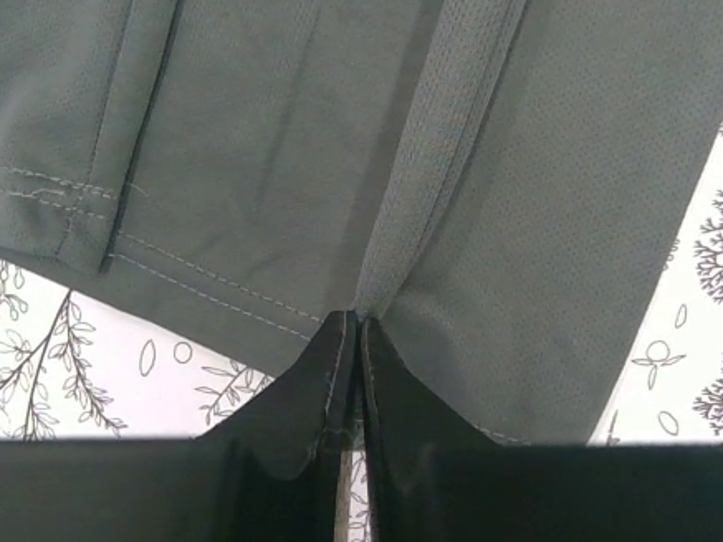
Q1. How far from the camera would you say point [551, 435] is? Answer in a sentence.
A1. The distance between the camera and point [551, 435] comes out to 0.172m.

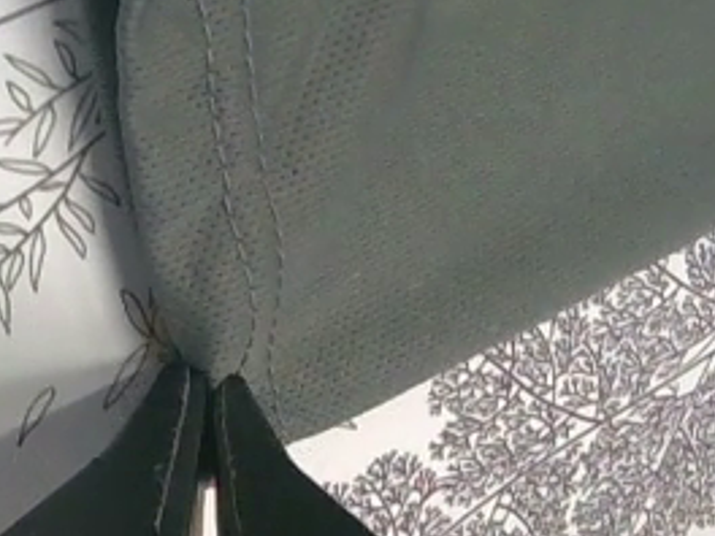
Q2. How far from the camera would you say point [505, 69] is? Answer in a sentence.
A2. The distance between the camera and point [505, 69] comes out to 0.167m.

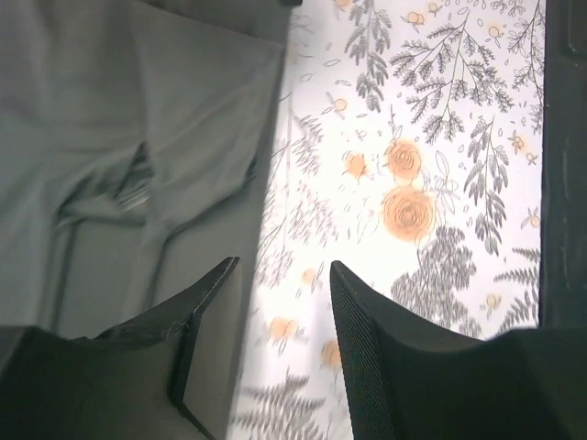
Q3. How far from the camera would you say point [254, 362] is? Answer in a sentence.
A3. The distance between the camera and point [254, 362] comes out to 0.249m.

